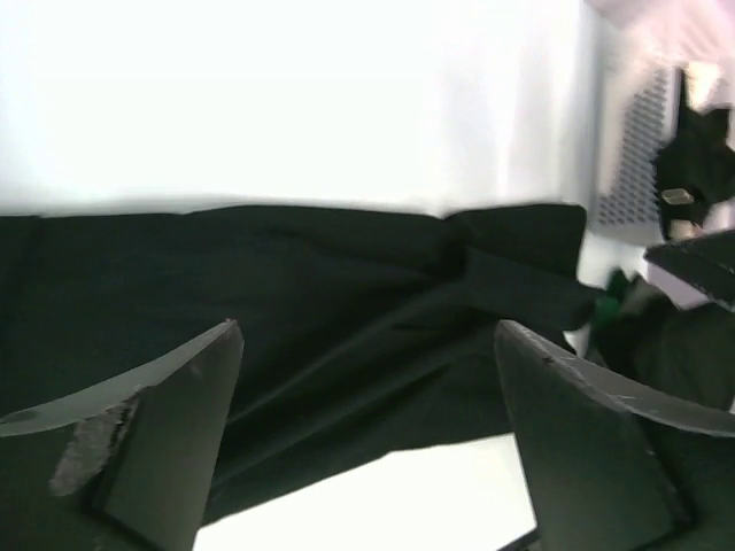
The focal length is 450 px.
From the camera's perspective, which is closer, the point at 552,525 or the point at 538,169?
the point at 552,525

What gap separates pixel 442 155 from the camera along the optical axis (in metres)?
0.434

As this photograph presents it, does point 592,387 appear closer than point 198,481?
Yes

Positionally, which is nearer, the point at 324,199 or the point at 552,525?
the point at 552,525

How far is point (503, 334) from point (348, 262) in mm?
223

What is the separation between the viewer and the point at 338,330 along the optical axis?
0.358 metres

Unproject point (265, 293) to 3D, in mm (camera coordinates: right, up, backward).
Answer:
(-75, -10, -320)

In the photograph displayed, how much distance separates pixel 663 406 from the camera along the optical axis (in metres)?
0.079

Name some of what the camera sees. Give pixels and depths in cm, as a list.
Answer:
- shirt [286,287]: 32.9 cm

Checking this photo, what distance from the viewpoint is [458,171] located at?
17.69 inches

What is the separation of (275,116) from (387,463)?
314mm

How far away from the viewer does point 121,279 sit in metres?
0.264

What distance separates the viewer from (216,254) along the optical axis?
297 mm

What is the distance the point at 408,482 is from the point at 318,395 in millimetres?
156

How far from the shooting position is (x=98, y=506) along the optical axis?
73 millimetres

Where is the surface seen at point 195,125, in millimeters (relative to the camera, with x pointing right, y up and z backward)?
(-115, 100, -291)

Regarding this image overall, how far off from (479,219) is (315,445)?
0.885 feet

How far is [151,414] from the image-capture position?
0.091 m
